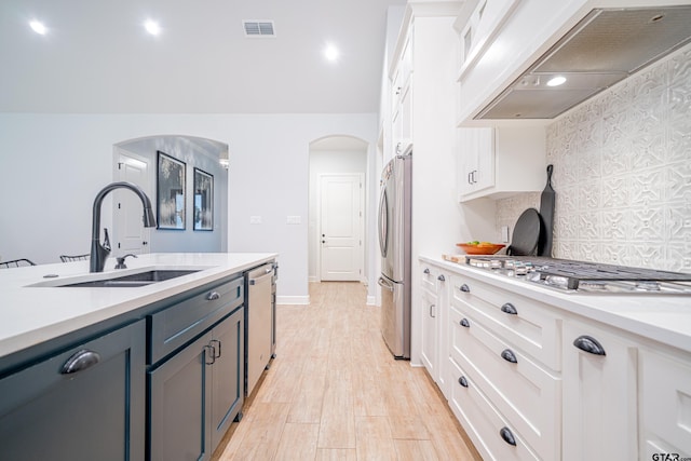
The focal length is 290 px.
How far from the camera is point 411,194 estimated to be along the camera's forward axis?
2.30 meters

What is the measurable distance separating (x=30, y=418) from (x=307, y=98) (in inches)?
168

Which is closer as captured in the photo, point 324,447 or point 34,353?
point 34,353

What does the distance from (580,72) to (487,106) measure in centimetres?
38

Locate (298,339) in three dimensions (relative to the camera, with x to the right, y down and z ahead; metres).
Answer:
(-0.46, 1.06, 2.86)

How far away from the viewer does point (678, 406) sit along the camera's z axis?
503mm

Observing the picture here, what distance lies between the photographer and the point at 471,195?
6.75 ft

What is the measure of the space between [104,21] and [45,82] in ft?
4.89

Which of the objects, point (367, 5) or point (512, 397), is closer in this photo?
point (512, 397)

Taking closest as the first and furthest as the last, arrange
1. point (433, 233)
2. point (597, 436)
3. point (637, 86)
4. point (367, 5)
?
1. point (597, 436)
2. point (637, 86)
3. point (433, 233)
4. point (367, 5)

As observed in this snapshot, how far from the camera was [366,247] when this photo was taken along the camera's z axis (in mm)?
5902

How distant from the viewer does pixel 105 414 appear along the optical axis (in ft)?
2.17

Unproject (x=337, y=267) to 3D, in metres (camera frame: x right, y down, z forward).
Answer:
(-0.17, 0.79, 6.28)

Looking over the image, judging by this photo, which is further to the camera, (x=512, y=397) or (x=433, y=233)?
(x=433, y=233)

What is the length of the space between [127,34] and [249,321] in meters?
4.00

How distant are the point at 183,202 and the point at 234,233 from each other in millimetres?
2113

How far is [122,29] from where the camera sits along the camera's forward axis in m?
3.48

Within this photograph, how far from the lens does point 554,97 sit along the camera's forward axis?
4.66 ft

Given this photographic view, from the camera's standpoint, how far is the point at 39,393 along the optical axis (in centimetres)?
50

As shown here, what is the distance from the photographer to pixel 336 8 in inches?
127

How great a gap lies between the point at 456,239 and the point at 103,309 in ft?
7.06

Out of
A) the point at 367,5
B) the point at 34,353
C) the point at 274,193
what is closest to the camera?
the point at 34,353

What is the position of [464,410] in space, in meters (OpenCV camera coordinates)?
(0.56, 0.85, 1.39)
